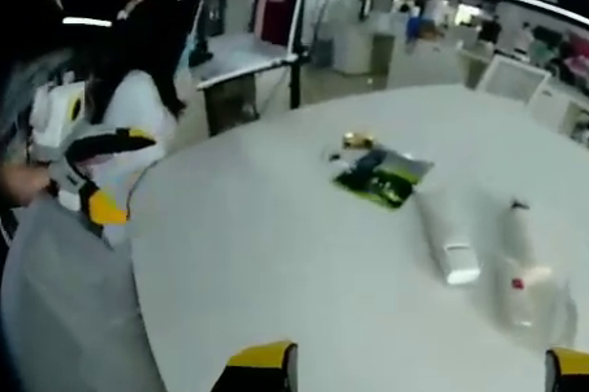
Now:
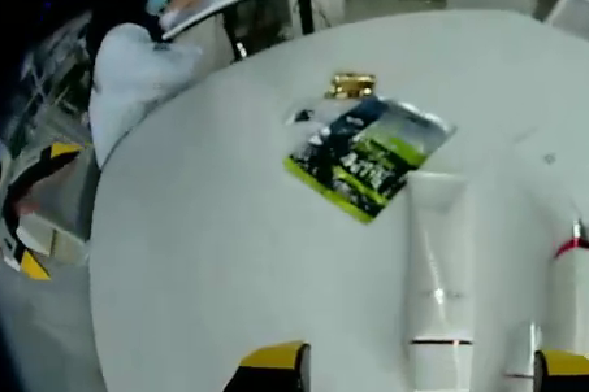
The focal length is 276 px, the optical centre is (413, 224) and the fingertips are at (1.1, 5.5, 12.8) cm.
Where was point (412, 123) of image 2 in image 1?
[405, 162]
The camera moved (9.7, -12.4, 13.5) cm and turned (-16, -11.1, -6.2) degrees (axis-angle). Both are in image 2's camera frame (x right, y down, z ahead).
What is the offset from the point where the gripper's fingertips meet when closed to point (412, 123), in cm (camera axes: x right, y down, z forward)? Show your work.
Same point in image 1: (405, 162)
Lens distortion: small
With the camera's turn undone = (405, 162) rotated by (16, 11.1, 6.2) degrees = (474, 74)
Shift in x = 474 − 412 = 62 px
Pixels from centre = 474 − 413 = 61 px
Depth = (focal length × move right − pixels from centre × move ahead) ÷ shift = (276 × 9.7 − 61 × 13.5) ÷ 62 = (2677.2 − 823.5) ÷ 62 = 1853.7 ÷ 62 = 29.9 cm
Right of the camera ≈ -0.1 cm
Down from the camera ≈ -11.5 cm
From the fingertips = (right, down, depth) − fingertips = (-0.1, -11.5, 29.9) − (1.1, 5.5, 12.8) = (-1.2, -17.0, 17.1) cm
Is that point where the fingertips would close? no
